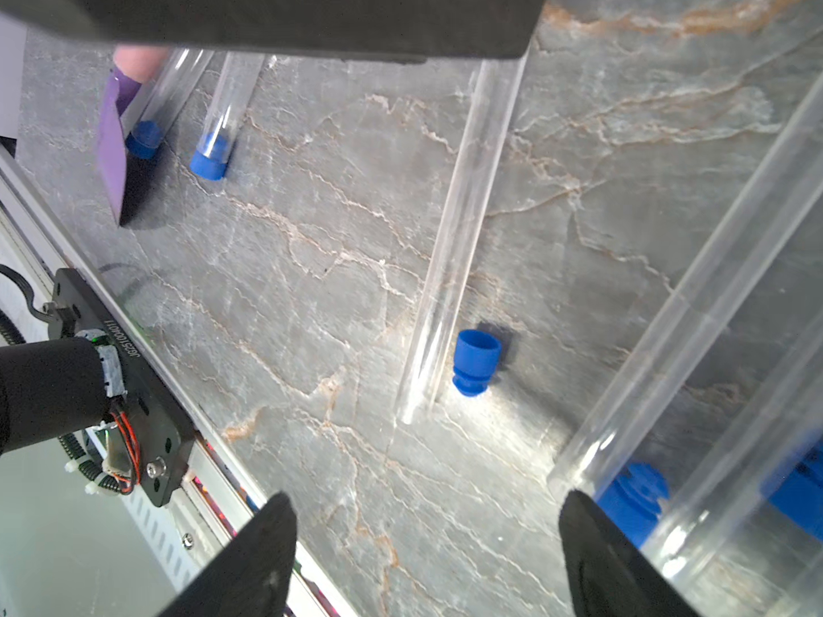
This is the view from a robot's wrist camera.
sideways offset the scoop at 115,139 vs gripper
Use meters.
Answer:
Left: 0.178 m
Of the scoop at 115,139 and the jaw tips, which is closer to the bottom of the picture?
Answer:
The jaw tips
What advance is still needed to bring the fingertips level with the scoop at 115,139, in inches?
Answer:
6.6 in
